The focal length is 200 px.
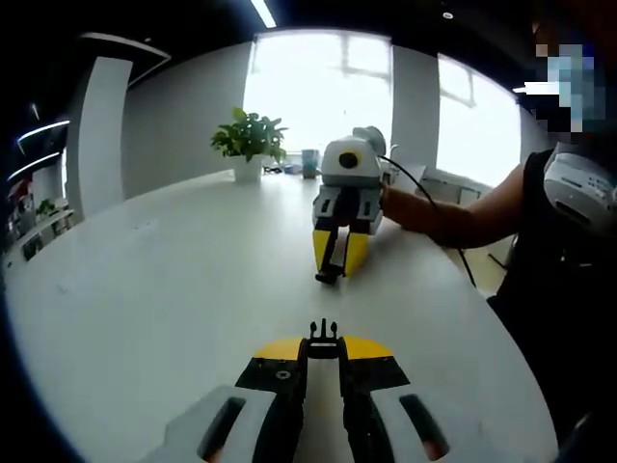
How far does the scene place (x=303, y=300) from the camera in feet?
0.622

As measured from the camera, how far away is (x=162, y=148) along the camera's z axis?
1.951 m

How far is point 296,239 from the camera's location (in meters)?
0.317

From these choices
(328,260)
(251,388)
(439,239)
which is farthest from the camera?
(439,239)

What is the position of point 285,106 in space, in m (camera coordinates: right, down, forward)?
(-0.369, -1.571, 1.985)

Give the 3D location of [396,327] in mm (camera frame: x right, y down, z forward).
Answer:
(70, 76, 159)

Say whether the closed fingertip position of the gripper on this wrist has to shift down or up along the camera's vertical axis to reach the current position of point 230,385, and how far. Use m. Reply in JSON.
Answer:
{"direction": "down", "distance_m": 0.044}

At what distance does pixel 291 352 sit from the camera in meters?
0.087

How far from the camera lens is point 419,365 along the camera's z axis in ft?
0.393

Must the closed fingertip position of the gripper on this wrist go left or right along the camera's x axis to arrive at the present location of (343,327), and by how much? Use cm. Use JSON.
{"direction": "right", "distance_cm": 2.5}

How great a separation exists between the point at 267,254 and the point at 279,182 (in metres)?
0.670

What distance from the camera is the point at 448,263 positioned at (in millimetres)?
267

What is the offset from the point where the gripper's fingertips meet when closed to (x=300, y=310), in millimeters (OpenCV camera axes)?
(-13, 12, 53)

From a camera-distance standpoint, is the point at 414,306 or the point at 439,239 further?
the point at 439,239

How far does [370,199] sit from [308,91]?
2358mm

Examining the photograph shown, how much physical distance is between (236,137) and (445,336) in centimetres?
98.8

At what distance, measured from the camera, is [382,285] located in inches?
8.61

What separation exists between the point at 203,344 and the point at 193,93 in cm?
294.4

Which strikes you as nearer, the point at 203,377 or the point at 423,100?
the point at 203,377

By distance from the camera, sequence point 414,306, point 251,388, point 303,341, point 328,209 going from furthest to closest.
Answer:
point 328,209, point 414,306, point 303,341, point 251,388

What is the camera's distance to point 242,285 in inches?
8.02

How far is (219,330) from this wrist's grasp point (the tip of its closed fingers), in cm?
8.4

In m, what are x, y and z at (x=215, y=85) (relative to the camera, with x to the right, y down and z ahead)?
(-1.258, -1.922, 1.721)

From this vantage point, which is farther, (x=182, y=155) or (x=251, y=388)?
(x=182, y=155)

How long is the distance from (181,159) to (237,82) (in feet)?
3.954

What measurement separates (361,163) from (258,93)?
8.241 feet

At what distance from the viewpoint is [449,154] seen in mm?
1959
